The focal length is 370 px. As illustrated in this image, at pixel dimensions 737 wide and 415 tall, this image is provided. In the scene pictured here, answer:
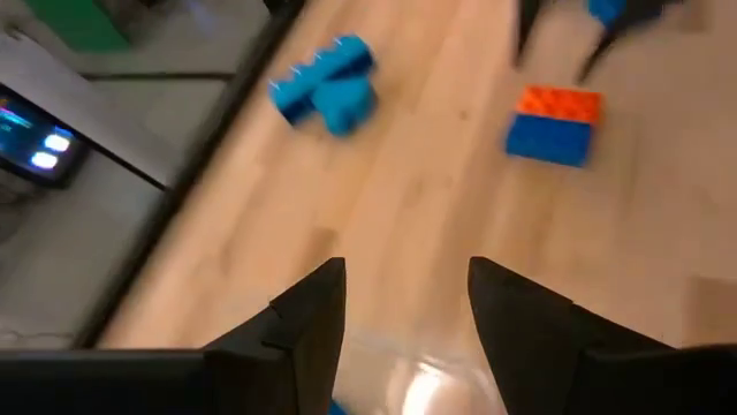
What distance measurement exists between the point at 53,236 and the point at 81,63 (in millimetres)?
1689

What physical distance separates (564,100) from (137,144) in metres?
1.399

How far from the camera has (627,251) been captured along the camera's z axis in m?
0.264

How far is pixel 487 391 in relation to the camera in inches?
10.02

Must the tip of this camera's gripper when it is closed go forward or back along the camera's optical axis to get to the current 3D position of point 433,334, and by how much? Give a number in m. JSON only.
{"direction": "forward", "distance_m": 0.175}

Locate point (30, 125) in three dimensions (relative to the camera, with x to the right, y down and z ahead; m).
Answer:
(-1.930, -0.483, 2.086)

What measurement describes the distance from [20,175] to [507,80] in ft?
8.946

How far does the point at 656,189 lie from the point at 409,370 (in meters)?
0.230

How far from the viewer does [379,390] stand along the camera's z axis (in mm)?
279

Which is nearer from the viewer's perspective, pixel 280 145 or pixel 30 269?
pixel 280 145

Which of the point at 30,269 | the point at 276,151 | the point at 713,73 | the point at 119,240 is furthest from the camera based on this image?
the point at 30,269

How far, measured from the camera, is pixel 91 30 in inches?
107.90

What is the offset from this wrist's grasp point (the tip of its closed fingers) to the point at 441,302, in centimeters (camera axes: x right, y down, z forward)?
(4.5, 5.3, 18.4)

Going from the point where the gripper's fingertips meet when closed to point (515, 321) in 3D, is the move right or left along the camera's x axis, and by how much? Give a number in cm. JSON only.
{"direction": "right", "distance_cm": 2.0}

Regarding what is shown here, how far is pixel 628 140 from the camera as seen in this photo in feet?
0.991

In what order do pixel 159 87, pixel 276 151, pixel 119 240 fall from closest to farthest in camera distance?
1. pixel 276 151
2. pixel 119 240
3. pixel 159 87

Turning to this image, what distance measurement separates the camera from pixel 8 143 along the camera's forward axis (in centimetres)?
199.1

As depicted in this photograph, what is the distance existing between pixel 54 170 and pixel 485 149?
2.691 m

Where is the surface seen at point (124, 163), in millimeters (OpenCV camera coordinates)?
(-876, -168, 1311)

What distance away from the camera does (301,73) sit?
44.1cm

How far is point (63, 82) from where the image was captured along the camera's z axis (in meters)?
1.089

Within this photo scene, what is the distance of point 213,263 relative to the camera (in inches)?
15.48

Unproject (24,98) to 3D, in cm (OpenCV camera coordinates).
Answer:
(-94.9, -30.6, 100.9)

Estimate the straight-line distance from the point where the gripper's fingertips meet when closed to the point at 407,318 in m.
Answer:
0.199

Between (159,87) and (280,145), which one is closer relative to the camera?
(280,145)

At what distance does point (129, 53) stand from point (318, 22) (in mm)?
2923
